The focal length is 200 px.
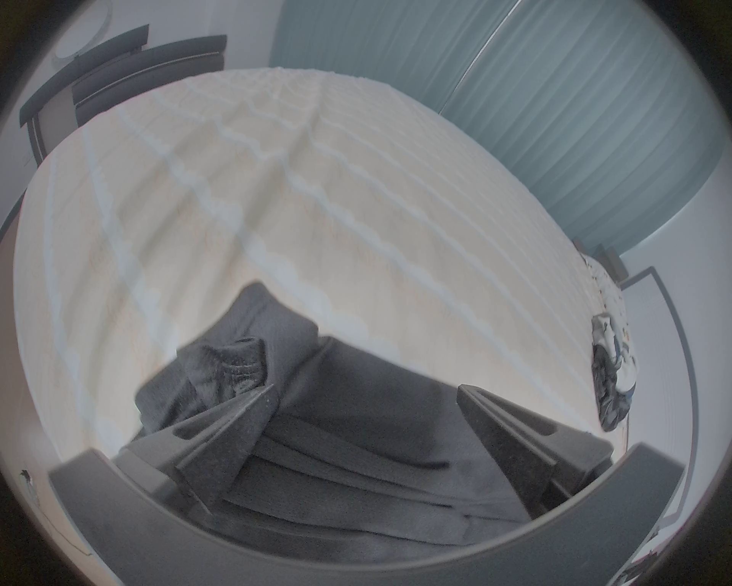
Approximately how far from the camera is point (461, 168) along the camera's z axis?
0.370 m

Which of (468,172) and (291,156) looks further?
(468,172)

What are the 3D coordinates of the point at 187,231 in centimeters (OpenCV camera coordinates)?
(-12.4, -4.3, 10.6)

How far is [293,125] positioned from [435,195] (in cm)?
21.6

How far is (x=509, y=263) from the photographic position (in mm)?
258

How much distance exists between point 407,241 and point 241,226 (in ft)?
0.466

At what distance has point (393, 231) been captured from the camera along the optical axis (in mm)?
182

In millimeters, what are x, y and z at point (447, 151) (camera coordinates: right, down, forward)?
(196, -340, 392)

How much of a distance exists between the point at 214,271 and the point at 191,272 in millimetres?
16

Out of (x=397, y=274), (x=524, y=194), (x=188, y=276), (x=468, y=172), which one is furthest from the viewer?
(x=524, y=194)

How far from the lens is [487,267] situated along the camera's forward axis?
22.3cm

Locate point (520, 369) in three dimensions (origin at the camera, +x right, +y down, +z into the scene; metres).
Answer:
(0.170, 0.084, 0.174)

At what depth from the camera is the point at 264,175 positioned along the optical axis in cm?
15.1

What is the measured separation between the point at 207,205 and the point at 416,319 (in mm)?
185

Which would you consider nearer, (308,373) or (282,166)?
(308,373)

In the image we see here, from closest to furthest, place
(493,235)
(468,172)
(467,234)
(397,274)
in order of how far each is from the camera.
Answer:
(397,274)
(467,234)
(493,235)
(468,172)

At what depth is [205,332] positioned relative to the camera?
0.089 metres

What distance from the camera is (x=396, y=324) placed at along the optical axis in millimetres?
140

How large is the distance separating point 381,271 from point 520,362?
18.8 cm

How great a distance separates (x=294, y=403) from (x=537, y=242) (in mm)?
583

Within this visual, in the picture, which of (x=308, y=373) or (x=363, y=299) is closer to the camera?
(x=308, y=373)

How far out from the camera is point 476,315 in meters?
0.177

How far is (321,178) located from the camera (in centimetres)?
17.7
